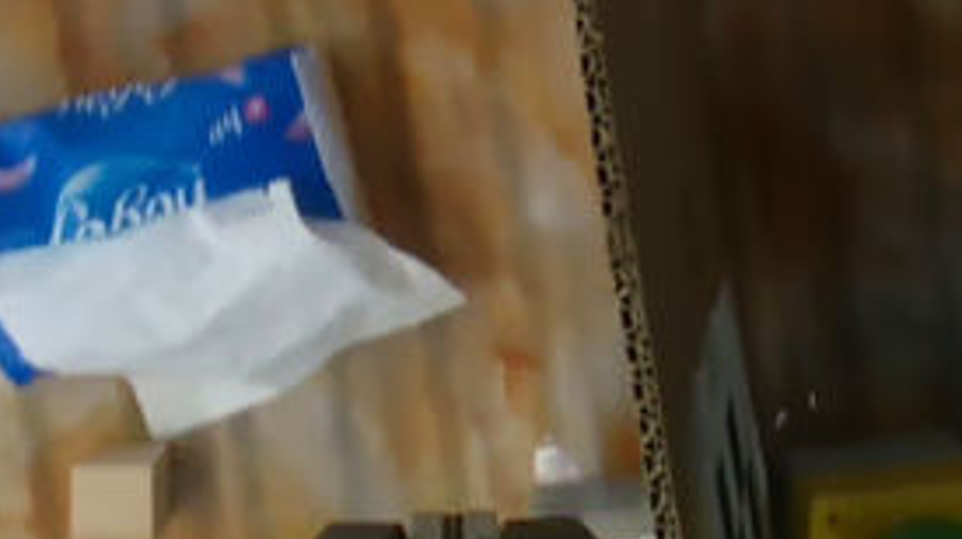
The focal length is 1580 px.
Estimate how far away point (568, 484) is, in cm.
61.9
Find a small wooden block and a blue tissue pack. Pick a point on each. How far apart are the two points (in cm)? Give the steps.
Small wooden block: at (117, 484), depth ≈ 58.9 cm
Blue tissue pack: at (71, 173), depth ≈ 56.4 cm
Gap in the image plane ≈ 11.7 cm
Depth gap = 58.9 - 56.4 = 2.5 cm
Total distance = √(gap in the image plane² + depth gap²) = √(11.7² + 2.5²) = 12.0 cm
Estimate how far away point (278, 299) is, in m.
0.565
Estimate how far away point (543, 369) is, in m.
0.617
